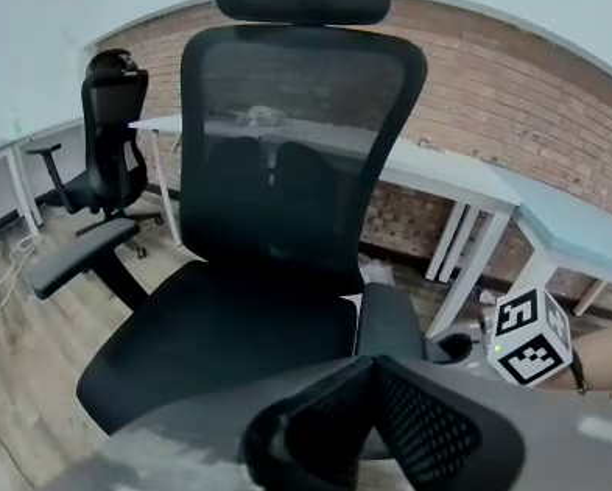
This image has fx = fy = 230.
Input: What depth does the camera see the chair at <284, 192> at (inches)? Tell me briefly.
Output: From the lens, the chair at <284, 192> is about 18.3 inches away.
Input: What is the depth separation between point <408, 321> and point <178, 267>, the farther of the two (inches)? Tell me briefly.
Output: From the viewpoint, point <178, 267> is farther than point <408, 321> by approximately 40.1 inches.
Input: Between point <408, 445> and point <346, 159>, which is further from where the shot was taken? Tell me briefly.
Output: Comparing how far point <346, 159> and point <408, 445> are from the camera, the farther is point <346, 159>.
Input: Point <452, 136> — depth (inches)? Tell me briefly.
Output: The camera is separated from point <452, 136> by 35.6 inches.
